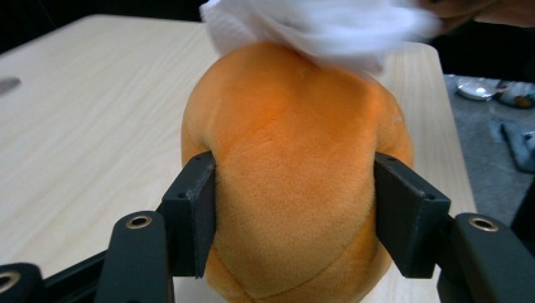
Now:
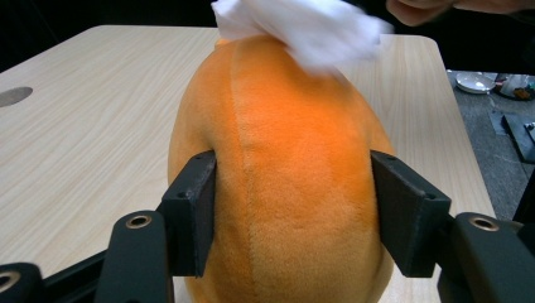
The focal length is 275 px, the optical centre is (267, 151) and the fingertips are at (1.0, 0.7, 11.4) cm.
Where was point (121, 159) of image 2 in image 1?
[106, 160]
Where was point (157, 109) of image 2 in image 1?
[146, 108]
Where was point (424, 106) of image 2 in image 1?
[418, 120]
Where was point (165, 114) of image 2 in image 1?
[155, 113]
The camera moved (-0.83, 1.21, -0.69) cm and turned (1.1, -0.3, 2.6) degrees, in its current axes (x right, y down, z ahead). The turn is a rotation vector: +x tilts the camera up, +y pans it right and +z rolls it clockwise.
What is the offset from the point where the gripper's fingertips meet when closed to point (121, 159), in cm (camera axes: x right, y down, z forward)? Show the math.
Match in image 1: (106, 160)
Lens distortion: small
Corrected for the turn = (106, 160) rotated by (-1.1, 0.3, -2.6) degrees = (108, 173)
Parallax in y = 173 - 159 = 14 px
Pixels from centre = 173 - 151 = 22 px
Depth = (focal length · move down - pixels from centre · move ahead) / parallax = (275 · 1.21 - 22 · (-0.69)) / 14 = (332.75 - (-15.18)) / 14 = 347.93 / 14 = 24.9 cm
Right of the camera = (x - centre x) · depth / focal length = (121 - 267) · 24.9 / 275 = -13.2 cm
Down from the camera = (y - centre y) · depth / focal length = (159 - 151) · 24.9 / 275 = 0.7 cm
From the fingertips = (right, down, depth) - fingertips = (-13.2, 0.7, 24.9) - (1.0, 0.7, 11.4) = (-14.2, 0.0, 13.5) cm
Would closing now pinch that exact spot? no
